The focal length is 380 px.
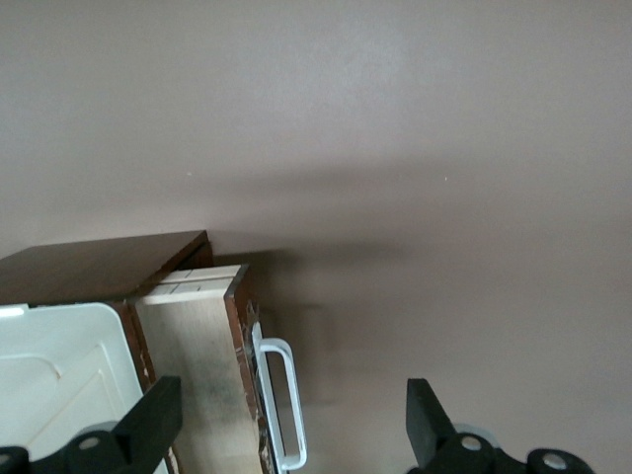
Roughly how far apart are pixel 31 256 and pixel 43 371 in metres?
0.304

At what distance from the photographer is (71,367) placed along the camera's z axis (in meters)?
0.296

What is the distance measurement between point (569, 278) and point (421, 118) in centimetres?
30.2

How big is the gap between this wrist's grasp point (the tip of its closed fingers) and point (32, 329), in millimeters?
250

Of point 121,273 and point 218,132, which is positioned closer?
point 121,273

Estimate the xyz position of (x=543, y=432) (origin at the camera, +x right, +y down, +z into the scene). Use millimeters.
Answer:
(361, 304, 612)

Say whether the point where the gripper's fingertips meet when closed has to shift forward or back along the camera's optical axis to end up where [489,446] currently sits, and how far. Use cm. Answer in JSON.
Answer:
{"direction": "back", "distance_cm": 6.2}

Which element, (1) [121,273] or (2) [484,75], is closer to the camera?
(1) [121,273]

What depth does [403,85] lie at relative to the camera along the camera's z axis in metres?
0.447

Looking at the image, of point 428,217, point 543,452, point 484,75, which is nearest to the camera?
point 543,452

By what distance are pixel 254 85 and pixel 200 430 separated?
15.69 inches

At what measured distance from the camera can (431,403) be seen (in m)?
0.124

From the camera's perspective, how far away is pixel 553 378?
1.889 ft

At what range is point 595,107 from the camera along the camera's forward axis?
0.444 meters

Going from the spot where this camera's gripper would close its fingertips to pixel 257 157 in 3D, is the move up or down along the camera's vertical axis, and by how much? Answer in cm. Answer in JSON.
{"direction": "up", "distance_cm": 16.1}

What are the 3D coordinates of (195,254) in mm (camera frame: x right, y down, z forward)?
(-155, 14, 478)

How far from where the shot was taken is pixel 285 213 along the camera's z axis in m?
0.510

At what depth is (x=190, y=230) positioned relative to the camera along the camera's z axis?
1.727 ft

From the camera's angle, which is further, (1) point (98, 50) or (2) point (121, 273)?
(1) point (98, 50)

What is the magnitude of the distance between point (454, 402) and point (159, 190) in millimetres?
543

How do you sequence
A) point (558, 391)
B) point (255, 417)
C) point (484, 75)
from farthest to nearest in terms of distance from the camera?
point (558, 391) → point (484, 75) → point (255, 417)

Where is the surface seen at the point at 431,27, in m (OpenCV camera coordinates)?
(0.125, -0.241, 0.425)

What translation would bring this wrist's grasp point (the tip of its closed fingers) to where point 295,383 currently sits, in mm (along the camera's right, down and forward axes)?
(-14, 103, 258)

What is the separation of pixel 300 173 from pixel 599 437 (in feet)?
2.069

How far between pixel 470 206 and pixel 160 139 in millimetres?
406

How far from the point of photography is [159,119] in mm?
477

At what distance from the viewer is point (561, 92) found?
441 mm
